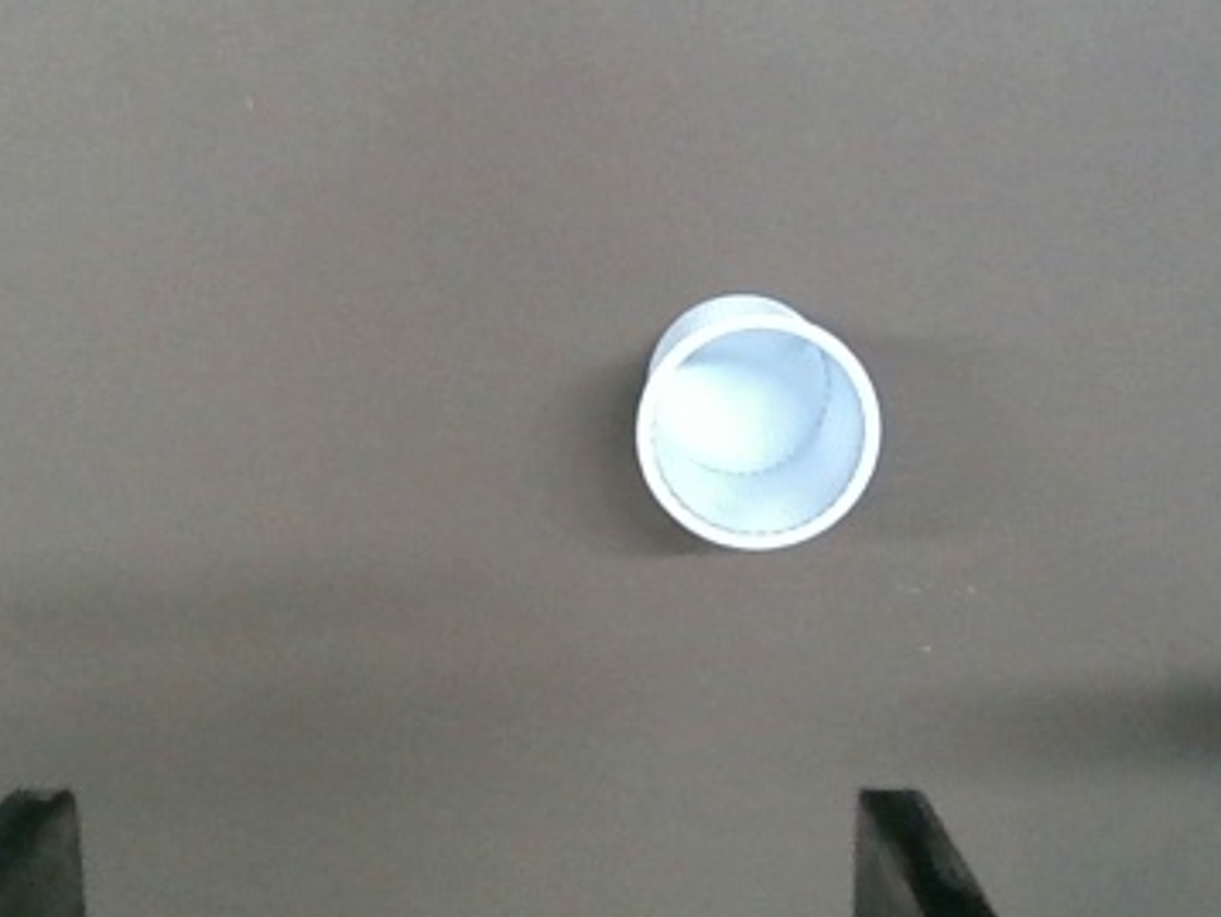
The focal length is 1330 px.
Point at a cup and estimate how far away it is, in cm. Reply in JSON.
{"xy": [760, 425], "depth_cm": 58.5}
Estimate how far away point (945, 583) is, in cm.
60.0
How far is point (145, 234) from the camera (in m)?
0.595
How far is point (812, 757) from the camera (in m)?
0.617
